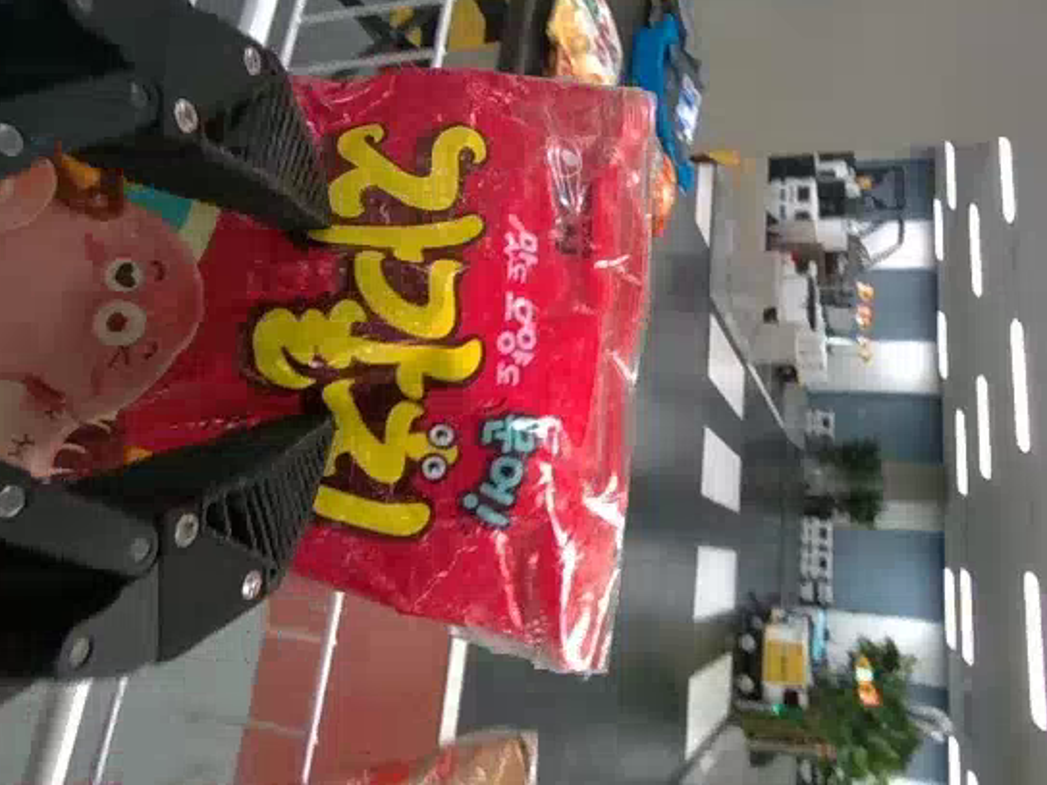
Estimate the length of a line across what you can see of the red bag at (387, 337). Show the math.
Real size ≈ 13.1 cm
Opposite edges: (357, 590), (421, 69)
Apparent size = √((421 − 357)² + (590 − 69)²) = 525 px
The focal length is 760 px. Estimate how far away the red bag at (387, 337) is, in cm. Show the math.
Distance = focal length × real size ÷ apparent size = 760 × 13.1 ÷ 525 = 19.0 cm
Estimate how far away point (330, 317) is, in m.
0.181
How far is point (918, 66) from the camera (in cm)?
192.8
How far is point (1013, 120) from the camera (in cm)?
206.8
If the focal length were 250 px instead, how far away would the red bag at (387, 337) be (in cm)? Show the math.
Distance = focal length × real size ÷ apparent size = 250 × 13.1 ÷ 525 = 6.2 cm
